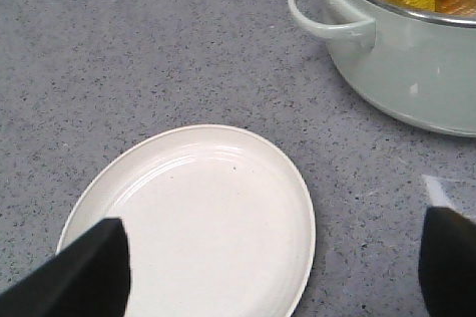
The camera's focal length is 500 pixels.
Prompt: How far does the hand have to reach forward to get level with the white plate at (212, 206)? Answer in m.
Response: 0.242 m

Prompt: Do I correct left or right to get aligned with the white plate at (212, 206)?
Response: left

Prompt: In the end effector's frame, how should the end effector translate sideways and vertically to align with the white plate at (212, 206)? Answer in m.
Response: left: 0.044 m, down: 0.136 m

